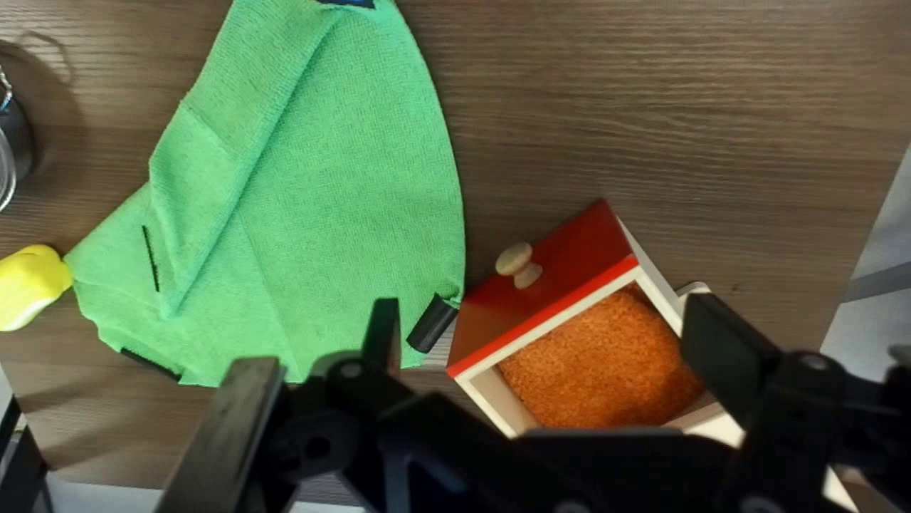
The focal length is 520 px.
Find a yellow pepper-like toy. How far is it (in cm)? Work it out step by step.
Position in the image: (36, 278)
Edge pixels: (36, 245), (36, 315)
Size in the image = 315 − 245 = 70 px
Actual size ≈ 5.0 cm
Depth = focal length × actual size ÷ size in the image = 520 × 5.0 ÷ 70 = 37.1 cm
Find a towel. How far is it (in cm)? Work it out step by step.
Position in the image: (292, 221)
Edge pixels: (129, 198), (457, 179)
Size in the image = √((457 − 129)² + (198 − 179)²) = 329 px
Actual size ≈ 21.4 cm
Depth = focal length × actual size ÷ size in the image = 520 × 21.4 ÷ 329 = 33.8 cm
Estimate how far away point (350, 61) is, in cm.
29.3
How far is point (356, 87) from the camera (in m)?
0.299
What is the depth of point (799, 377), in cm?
11.0
